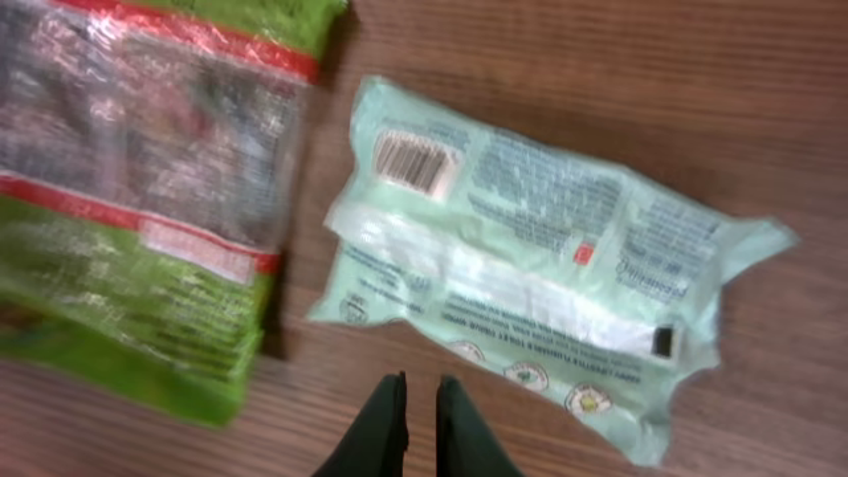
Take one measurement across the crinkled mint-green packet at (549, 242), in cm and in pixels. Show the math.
Real size ≈ 6.8 cm
Edges: (501, 374), (581, 155)
Size in the image = sqrt((581 - 501)^2 + (374 - 155)^2) = 233 px
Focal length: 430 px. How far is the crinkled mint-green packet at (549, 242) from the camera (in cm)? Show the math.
Depth = focal length * real size / size in the image = 430 * 6.8 / 233 = 12.5 cm
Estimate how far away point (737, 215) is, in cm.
13.3
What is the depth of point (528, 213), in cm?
12.4
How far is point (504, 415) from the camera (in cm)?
16.3
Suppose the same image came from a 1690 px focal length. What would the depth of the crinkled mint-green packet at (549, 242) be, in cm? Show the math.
Depth = focal length * real size / size in the image = 1690 * 6.8 / 233 = 49.3 cm
